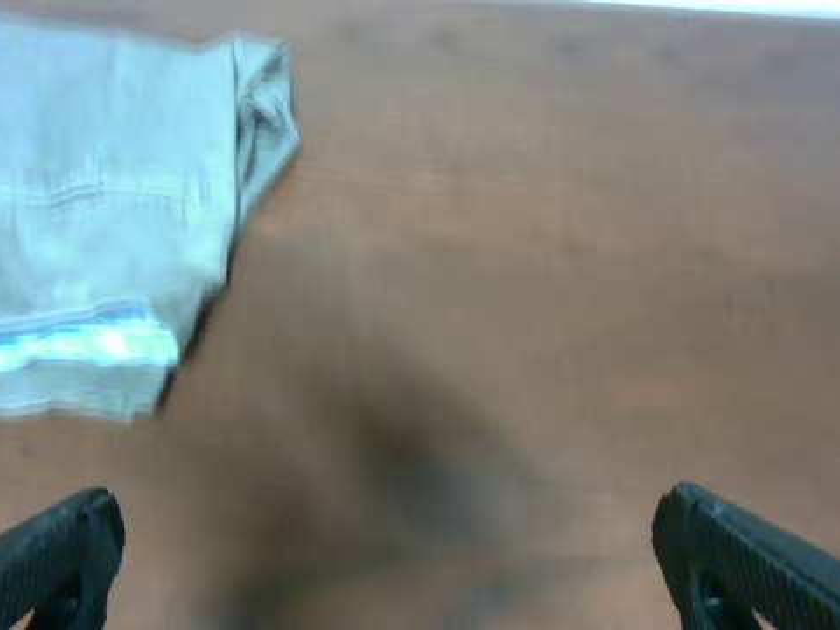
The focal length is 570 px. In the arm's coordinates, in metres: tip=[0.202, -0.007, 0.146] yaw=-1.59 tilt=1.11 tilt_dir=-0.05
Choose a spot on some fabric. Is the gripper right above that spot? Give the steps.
Fabric: pixel (58, 156)
Where the gripper would land: below the picture
Gap right in the picture ≈ -0.188 m
Gap up in the picture ≈ 0.239 m
Picture right, in the arm's axes = (cos(yaw), sin(yaw)) = (cos(-1.59), sin(-1.59)) = (-0.019, -1.000)
Picture up, in the arm's axes = (-sin(yaw), cos(yaw)) = (1.000, -0.019)
Move = gap right × picture right + gap up × picture up = -0.188 × (-0.019, -1.000) + 0.239 × (1.000, -0.019) = (0.243, 0.183) m
Goal = tip + move = (0.202, -0.007) + (0.243, 0.183) = (0.445, 0.176) m
Distance to move = √(0.243² + 0.183²) = 0.304 m
Lined up (within 0.02 m)? 0.304 ≥ 0.02, so no
